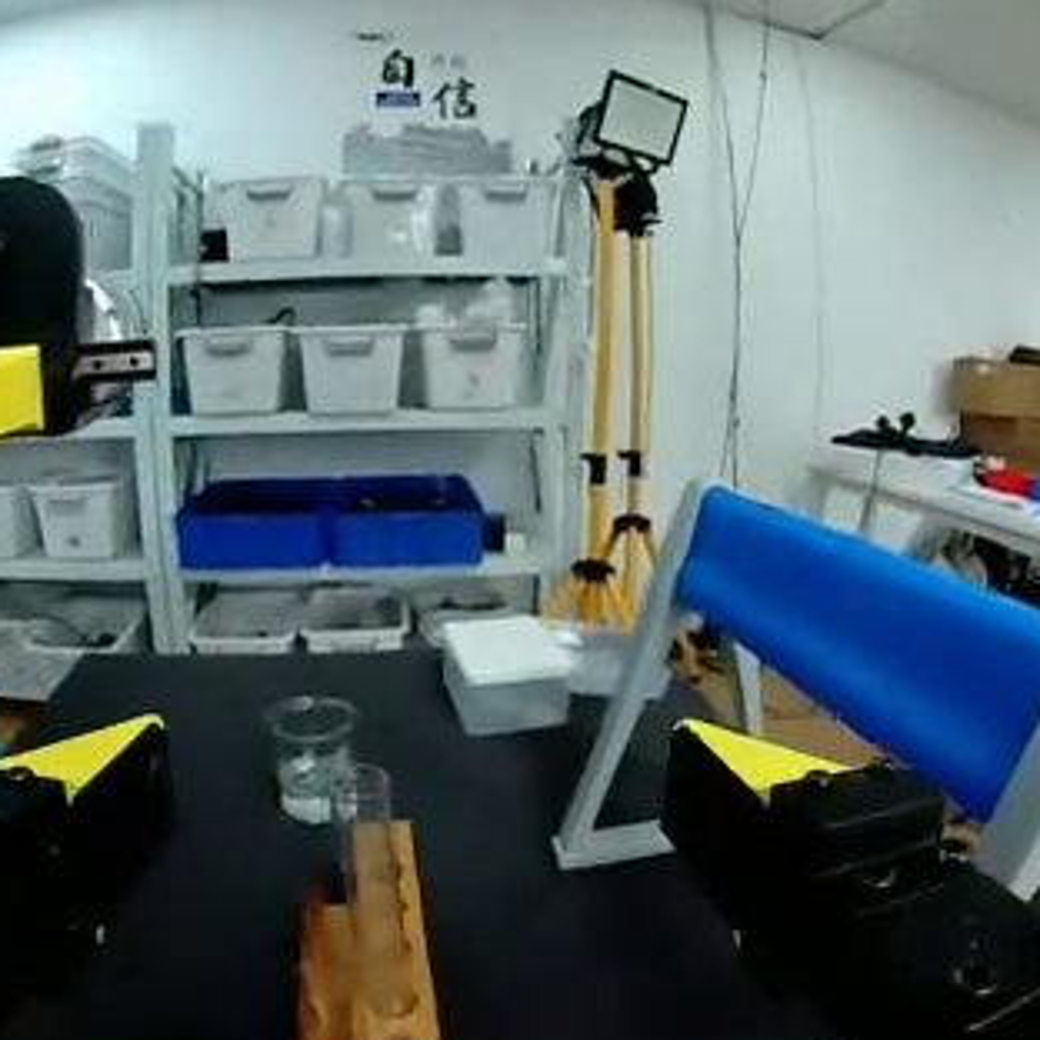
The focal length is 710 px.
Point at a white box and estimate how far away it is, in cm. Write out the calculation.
Pixel: (348, 361)
Endpoints: (305, 368), (401, 368)
Span in the image = 401 - 305 = 96 px
Real span ≈ 25.1 cm
Depth = focal length × real span / span in the image = 710 × 25.1 / 96 = 185.6 cm
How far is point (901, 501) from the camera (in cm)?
182.4
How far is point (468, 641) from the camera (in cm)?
68.5
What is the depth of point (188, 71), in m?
2.162
